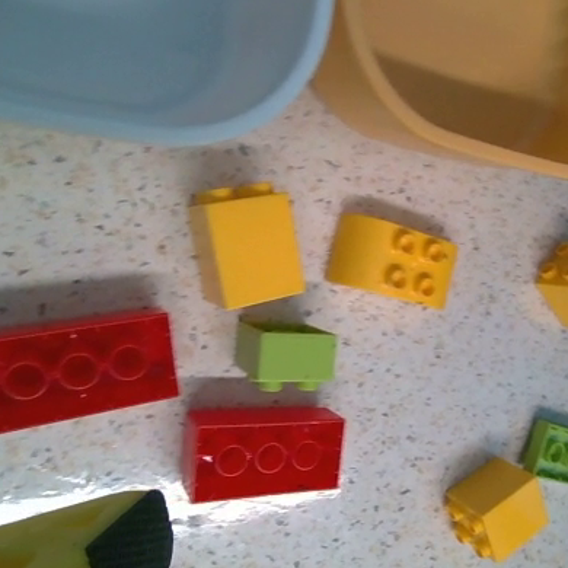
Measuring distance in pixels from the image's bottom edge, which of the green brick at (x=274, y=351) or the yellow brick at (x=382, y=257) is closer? The green brick
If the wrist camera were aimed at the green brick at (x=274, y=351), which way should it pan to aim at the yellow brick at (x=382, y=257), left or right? Right
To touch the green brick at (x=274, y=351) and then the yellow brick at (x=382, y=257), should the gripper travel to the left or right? Right
